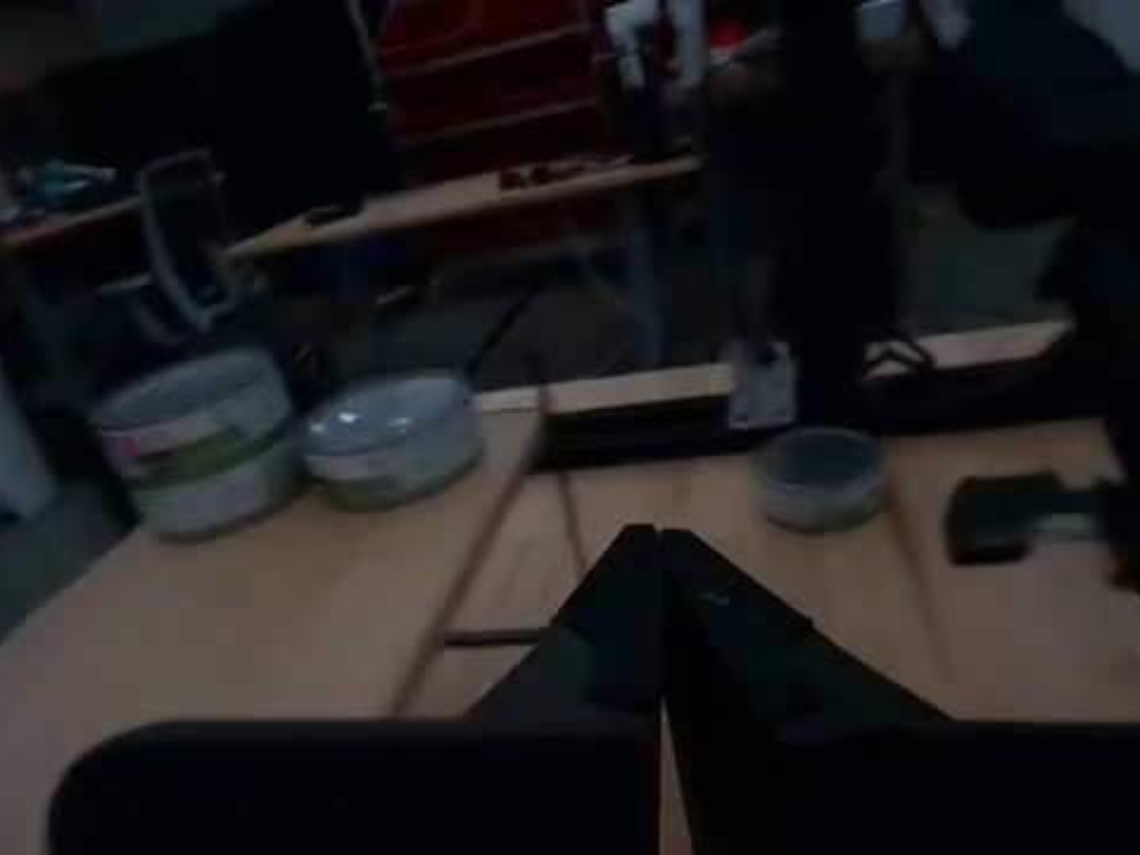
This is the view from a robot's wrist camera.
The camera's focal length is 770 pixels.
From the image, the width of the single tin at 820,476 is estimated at 0.082m.
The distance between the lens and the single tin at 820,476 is 0.506m.
